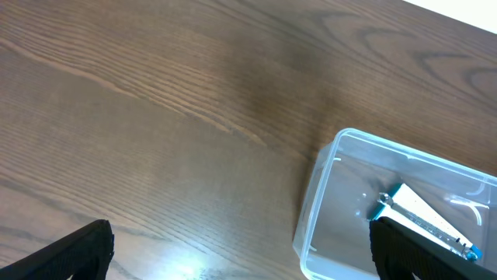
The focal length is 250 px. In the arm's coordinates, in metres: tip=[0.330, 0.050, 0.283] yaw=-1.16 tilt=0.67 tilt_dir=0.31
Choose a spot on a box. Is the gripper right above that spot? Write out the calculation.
Box: pixel (365, 162)
Going straight down, the gripper lands at: (234, 202)
Gap right in the picture ~ 0.208 m
Gap up in the picture ~ 0.062 m
Picture right, in the arm's axes = (cos(yaw), sin(yaw)) = (cos(-1.16), sin(-1.16)) = (0.399, -0.917)
Picture up, in the arm's axes = (-sin(yaw), cos(yaw)) = (0.917, 0.399)
Move = gap right * picture right + gap up * picture up = 0.208 * (0.399, -0.917) + 0.062 * (0.917, 0.399) = (0.140, -0.166) m
Goal = tip + move = (0.330, 0.050) + (0.140, -0.166) = (0.470, -0.116) m
Distance to move = sqrt(0.140**2 + (-0.166)**2) = 0.217 m
Lined up (within 0.02 m)? 0.217 >= 0.02, so no
